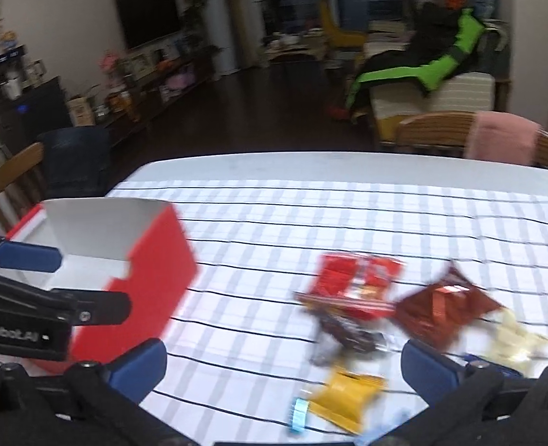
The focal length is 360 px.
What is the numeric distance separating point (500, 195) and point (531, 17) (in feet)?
5.67

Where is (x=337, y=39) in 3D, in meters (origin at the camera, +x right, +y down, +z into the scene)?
(0.752, -2.253, 3.980)

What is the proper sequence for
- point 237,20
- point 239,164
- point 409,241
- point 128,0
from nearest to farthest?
point 409,241 < point 239,164 < point 128,0 < point 237,20

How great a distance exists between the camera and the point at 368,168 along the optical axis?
2.001 feet

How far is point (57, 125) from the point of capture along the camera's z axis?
2000 mm

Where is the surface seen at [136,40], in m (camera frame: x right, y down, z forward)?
(-1.372, -1.849, 3.117)

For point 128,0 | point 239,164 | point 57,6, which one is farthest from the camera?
point 128,0

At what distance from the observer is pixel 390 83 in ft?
5.49

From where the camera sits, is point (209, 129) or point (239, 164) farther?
point (209, 129)

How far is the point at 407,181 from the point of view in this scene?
56.1cm

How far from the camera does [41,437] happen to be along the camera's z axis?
0.157ft

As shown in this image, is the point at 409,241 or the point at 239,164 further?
the point at 239,164

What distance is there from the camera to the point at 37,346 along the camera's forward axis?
114 millimetres

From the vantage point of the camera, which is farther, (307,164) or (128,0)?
(128,0)

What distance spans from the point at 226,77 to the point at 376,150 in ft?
9.55

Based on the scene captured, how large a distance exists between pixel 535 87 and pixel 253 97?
2.50 metres

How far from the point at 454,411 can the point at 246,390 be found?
288 mm

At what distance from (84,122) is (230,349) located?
8.274 feet

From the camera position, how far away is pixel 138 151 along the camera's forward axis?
9.103 ft

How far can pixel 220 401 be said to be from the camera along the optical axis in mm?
310

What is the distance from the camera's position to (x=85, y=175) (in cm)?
121.8

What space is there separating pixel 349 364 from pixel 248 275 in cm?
17.5

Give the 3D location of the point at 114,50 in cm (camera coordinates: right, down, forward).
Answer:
(-147.1, -162.3, 287.0)
